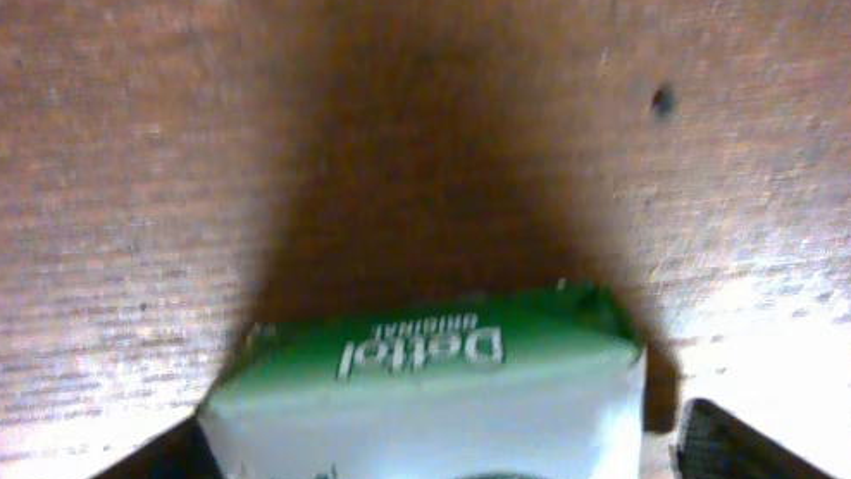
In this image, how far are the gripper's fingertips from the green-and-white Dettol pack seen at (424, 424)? Roughly 1.3 in.
